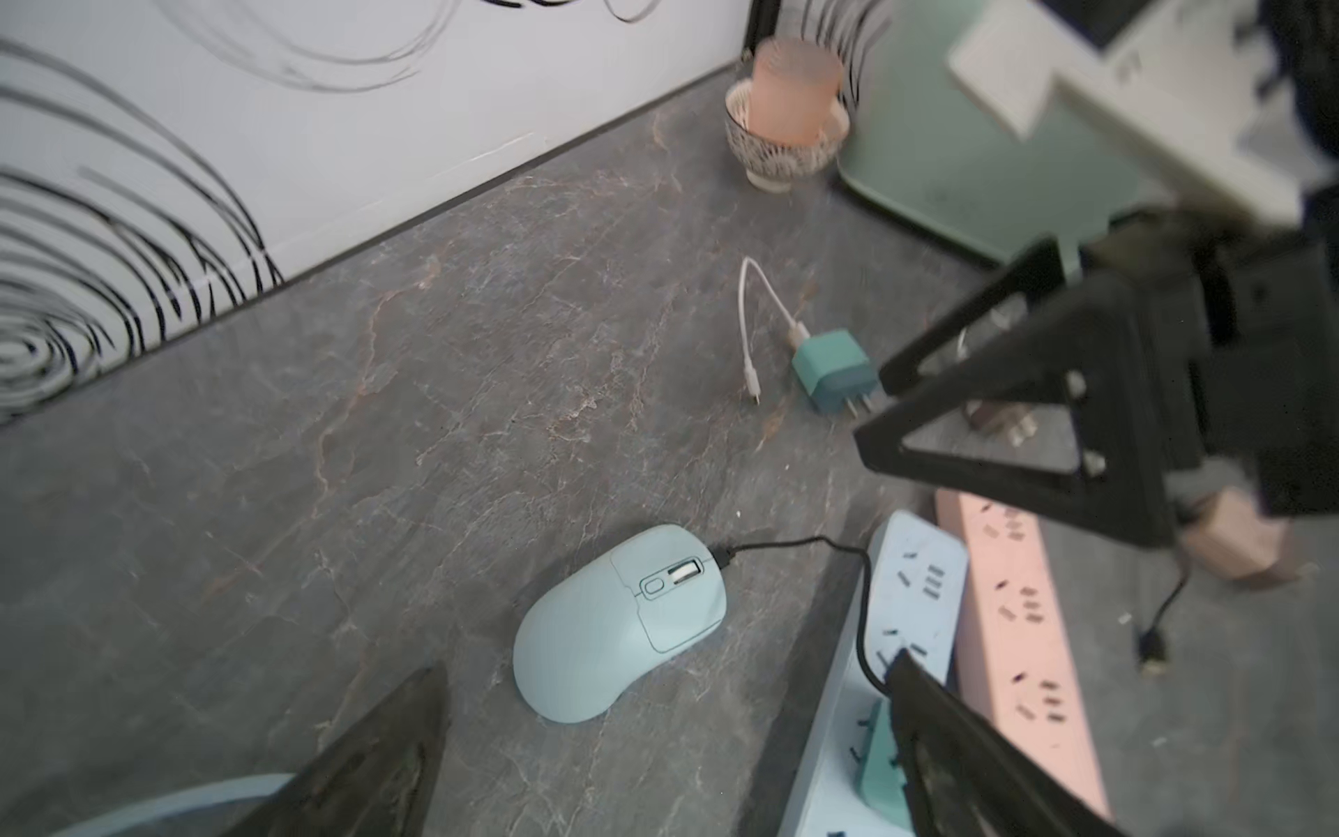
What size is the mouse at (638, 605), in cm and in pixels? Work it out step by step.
Physical size ≈ 10.7 cm
Edges: (520, 692), (710, 553)
Apparent size = √((710 − 520)² + (692 − 553)²) = 235 px
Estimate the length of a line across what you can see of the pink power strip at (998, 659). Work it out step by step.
Physical size ≈ 5.3 cm
Edges: (957, 670), (1067, 643)
Apparent size = √((1067 − 957)² + (670 − 643)²) = 113 px
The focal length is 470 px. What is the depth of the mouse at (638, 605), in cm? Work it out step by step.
Distance = focal length × physical size / apparent size = 470 × 10.7 / 235 = 21.4 cm
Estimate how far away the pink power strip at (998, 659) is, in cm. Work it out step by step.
Distance = focal length × physical size / apparent size = 470 × 5.3 / 113 = 22.0 cm
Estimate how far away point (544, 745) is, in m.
0.220
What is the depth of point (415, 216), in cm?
41.8
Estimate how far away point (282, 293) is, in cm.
35.2
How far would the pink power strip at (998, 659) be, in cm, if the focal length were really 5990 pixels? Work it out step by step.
Distance = focal length × physical size / apparent size = 5990 × 5.3 / 113 = 280.9 cm
